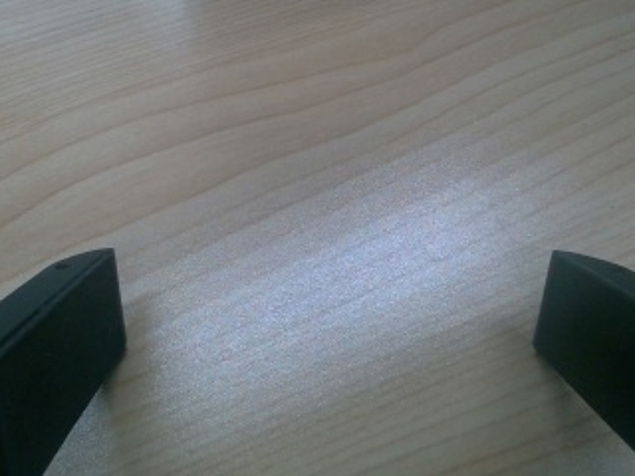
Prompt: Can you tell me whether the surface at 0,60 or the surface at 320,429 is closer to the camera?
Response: The surface at 320,429.

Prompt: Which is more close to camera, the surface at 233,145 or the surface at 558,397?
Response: The surface at 558,397.

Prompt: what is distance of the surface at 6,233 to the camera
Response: 10.5 cm.

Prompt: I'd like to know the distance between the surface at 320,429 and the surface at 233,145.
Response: 7.8 cm.

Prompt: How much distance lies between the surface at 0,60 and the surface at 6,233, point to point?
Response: 6.6 cm.

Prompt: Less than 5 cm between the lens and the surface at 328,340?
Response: Nope.

